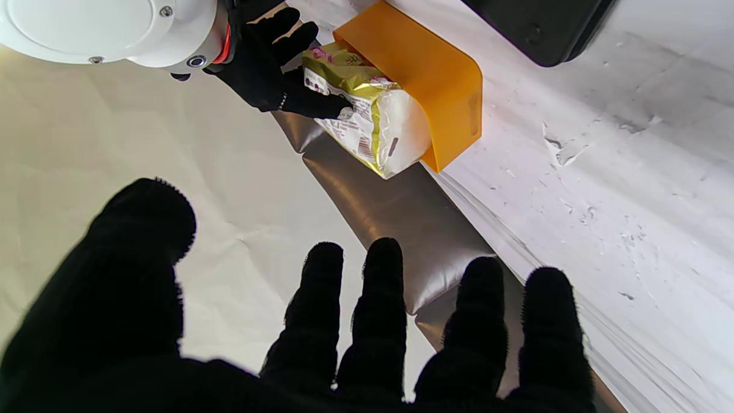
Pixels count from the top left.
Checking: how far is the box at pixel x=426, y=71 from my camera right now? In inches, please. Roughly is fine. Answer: Roughly 11 inches
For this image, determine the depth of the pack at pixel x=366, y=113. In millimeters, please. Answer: Roughly 302 millimeters
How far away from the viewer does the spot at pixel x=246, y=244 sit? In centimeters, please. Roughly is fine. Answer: Roughly 63 centimeters
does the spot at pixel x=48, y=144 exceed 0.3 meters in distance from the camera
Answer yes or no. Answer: Yes
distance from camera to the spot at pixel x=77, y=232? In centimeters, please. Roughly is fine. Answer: Roughly 66 centimeters
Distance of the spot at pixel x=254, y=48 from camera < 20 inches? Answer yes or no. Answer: Yes
